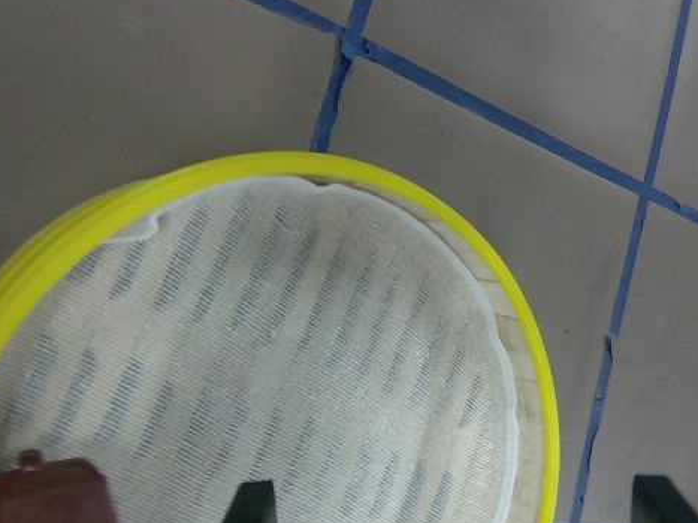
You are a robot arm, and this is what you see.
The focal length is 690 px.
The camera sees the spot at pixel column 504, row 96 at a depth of 411 mm.
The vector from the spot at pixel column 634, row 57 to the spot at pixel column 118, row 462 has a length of 401 mm.
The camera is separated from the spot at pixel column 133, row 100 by 319 mm.
